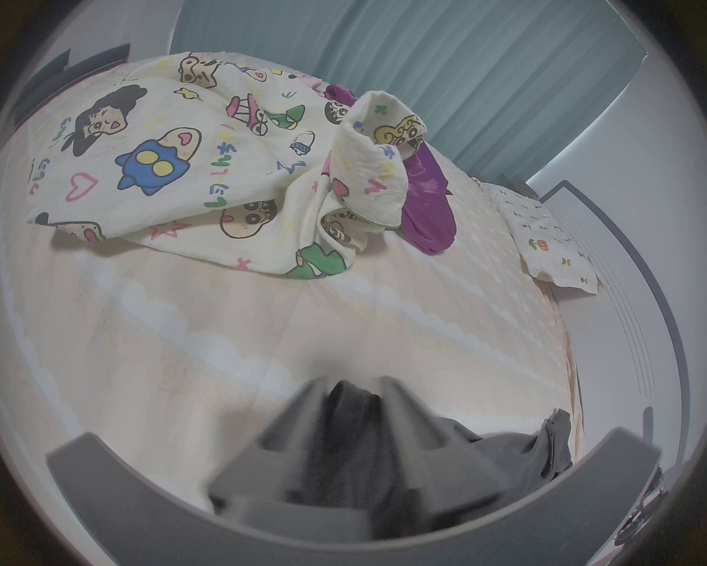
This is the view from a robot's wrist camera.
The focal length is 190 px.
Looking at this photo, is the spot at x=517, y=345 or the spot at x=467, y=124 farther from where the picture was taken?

The spot at x=467, y=124.

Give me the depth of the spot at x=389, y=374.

Close to 0.115 m.

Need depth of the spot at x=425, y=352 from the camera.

Roughly 0.138 m from the viewpoint.

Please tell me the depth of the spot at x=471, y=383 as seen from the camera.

The camera is 0.146 m from the spot at x=471, y=383.

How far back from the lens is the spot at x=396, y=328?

0.135 m from the camera.

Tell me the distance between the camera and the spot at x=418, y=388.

0.119 m, roughly.

